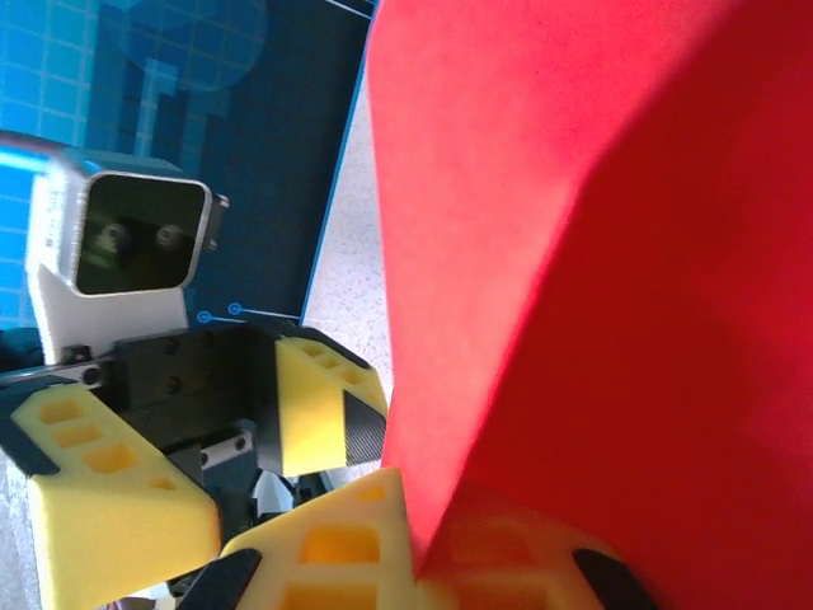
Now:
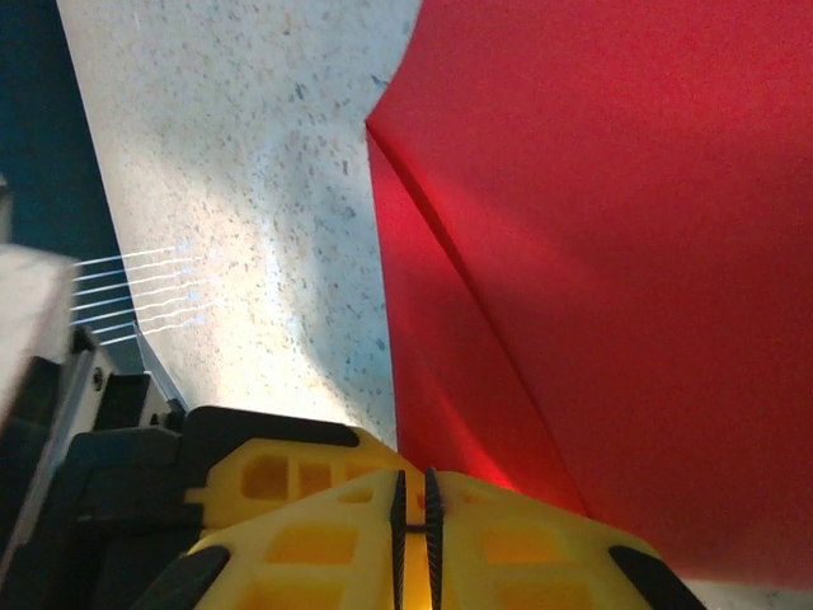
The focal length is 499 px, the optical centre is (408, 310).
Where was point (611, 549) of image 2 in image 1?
on the gripper
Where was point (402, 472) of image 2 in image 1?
on the gripper
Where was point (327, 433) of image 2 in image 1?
moved
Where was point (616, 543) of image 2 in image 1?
on the gripper
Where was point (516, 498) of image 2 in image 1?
on the gripper
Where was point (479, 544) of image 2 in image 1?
on the gripper
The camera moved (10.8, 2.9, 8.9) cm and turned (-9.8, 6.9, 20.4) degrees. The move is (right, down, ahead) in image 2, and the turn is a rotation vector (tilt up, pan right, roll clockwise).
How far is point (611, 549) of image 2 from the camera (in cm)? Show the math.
Same point in image 1: it moves with the camera, so can't triangulate
Depth by eye ≈ 6.1 cm
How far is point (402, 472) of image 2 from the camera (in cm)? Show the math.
Same point in image 1: it moves with the camera, so can't triangulate
Depth by eye ≈ 8.9 cm
